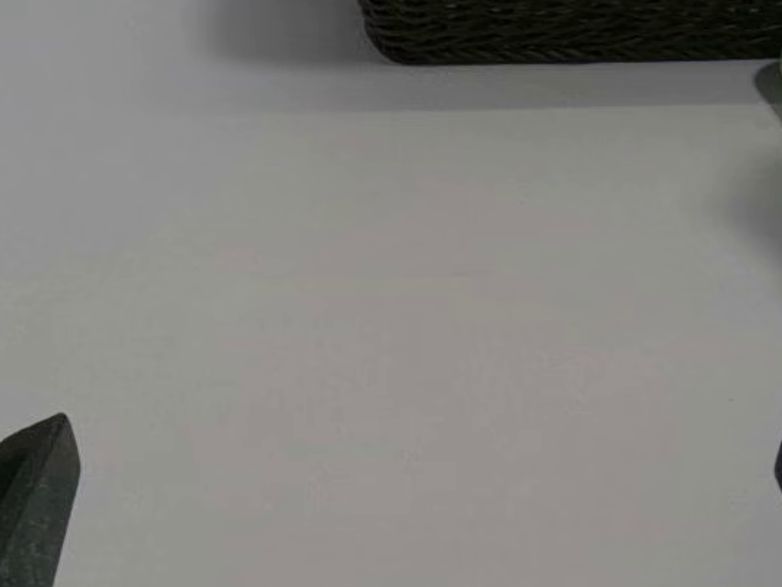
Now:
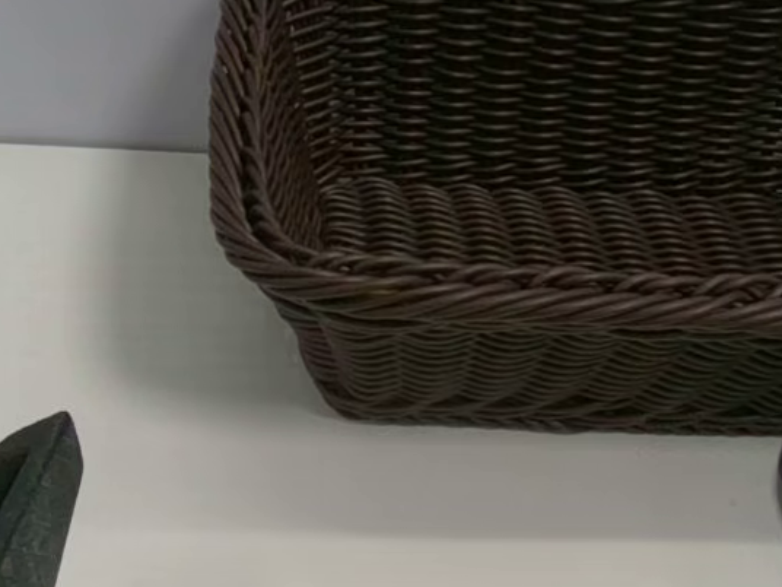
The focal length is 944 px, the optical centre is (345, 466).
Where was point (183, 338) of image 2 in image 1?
[272, 39]
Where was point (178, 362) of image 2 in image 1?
[269, 50]
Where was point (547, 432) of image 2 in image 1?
[563, 64]
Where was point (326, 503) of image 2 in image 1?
[387, 102]
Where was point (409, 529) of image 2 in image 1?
[453, 110]
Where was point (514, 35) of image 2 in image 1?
out of view
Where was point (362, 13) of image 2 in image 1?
out of view
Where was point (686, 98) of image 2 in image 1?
out of view
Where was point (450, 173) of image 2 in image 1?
out of view
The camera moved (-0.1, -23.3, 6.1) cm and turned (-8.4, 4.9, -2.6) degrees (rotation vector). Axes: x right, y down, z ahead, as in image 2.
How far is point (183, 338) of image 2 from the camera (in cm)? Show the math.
Same point in image 1: (272, 39)
Lens distortion: small
Without the rotation = (272, 39) rotated by (8.4, -4.9, 2.6) degrees = (205, -152)
Parallax in y = -152 - 338 = -490 px
Pixels from centre = -152 - 466 = -618 px
Depth = (focal length * move down - pixels from centre * move ahead) / parallax = (944 * (-23.3) - (-618) * 6.1) / (-490) = (-21995.2 - (-3769.8)) / (-490) = -18225.4 / (-490) = 37.2 cm
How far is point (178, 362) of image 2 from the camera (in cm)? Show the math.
Same point in image 1: (269, 50)
Lens distortion: small
Without the rotation = (269, 50) rotated by (8.4, -4.9, 2.6) degrees = (201, -139)
Parallax in y = -139 - 362 = -501 px
Pixels from centre = -139 - 466 = -605 px
Depth = (focal length * move down - pixels from centre * move ahead) / parallax = (944 * (-23.3) - (-605) * 6.1) / (-501) = (-21995.2 - (-3690.5)) / (-501) = -18304.7 / (-501) = 36.5 cm
